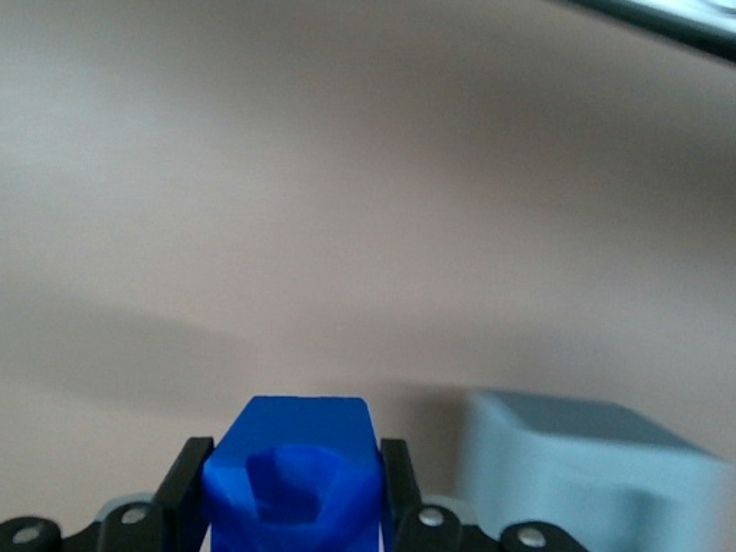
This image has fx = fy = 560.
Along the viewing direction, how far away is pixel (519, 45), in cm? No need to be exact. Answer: 32cm
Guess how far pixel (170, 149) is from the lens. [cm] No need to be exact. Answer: 31cm
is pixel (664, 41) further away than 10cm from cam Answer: yes
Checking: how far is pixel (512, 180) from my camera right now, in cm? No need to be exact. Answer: 33cm
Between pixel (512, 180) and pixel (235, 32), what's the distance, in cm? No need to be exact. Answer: 18cm
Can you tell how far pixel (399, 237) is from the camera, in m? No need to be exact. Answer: 0.32m
